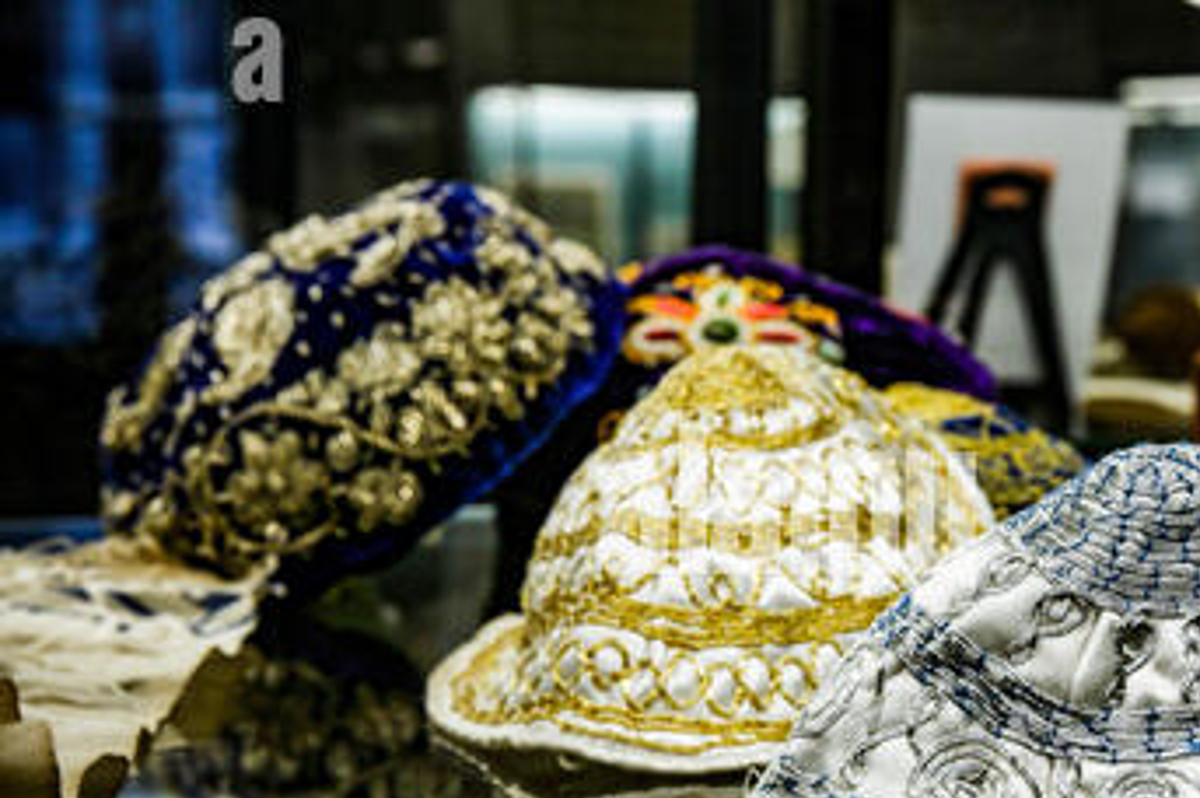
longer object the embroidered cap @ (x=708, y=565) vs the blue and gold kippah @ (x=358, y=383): The blue and gold kippah.
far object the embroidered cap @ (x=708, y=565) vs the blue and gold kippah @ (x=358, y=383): The blue and gold kippah.
